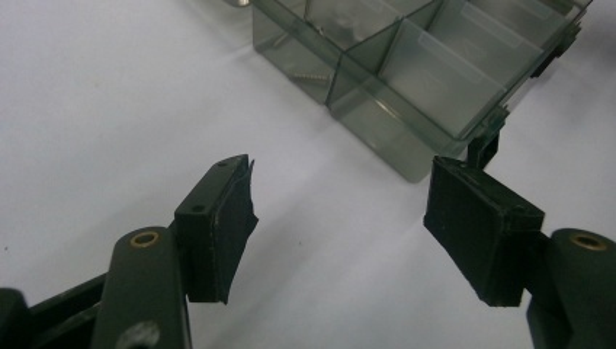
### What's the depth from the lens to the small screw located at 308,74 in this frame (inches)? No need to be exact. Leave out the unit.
7

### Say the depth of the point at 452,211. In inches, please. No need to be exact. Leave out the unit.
3

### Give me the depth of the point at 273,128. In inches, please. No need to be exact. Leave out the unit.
7

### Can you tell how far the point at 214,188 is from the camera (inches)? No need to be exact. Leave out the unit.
3

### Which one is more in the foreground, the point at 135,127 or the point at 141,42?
point at 135,127

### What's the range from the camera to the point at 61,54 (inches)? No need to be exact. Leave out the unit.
7

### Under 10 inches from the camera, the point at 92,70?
yes

